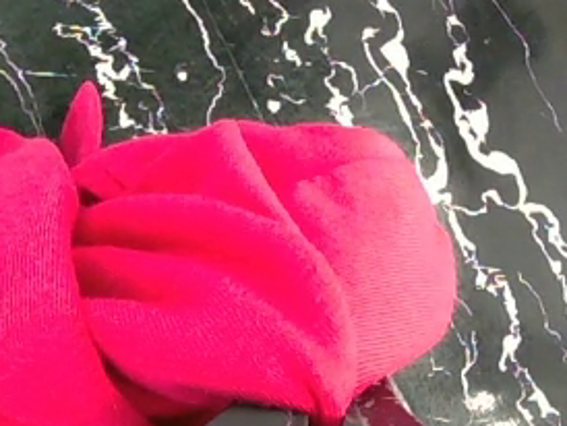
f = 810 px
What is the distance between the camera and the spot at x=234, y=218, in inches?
5.0 in.
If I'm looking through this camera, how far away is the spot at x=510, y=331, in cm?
45.1 cm.
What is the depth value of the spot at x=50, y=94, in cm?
38.4 cm.
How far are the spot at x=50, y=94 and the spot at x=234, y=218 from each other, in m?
0.281 m.
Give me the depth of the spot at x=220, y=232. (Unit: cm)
12.7 cm.
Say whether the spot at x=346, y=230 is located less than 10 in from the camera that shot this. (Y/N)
Y.
